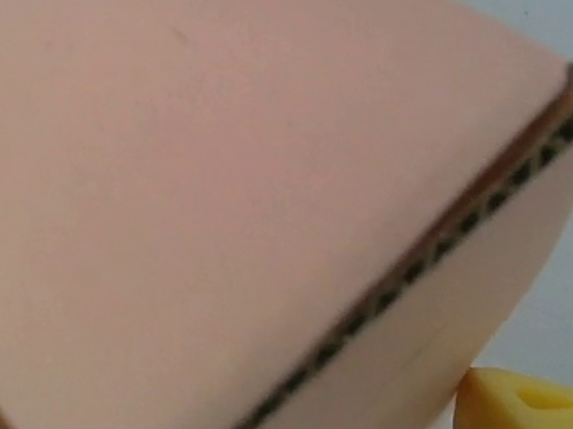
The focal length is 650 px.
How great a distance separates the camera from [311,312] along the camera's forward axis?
5.4 centimetres

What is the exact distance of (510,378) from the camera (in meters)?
0.091

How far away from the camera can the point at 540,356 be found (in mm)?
192

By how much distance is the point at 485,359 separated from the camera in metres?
0.195

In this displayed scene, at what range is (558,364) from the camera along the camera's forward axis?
0.191 metres

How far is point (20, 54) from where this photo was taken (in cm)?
6.3

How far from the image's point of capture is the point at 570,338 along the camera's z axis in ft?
0.630
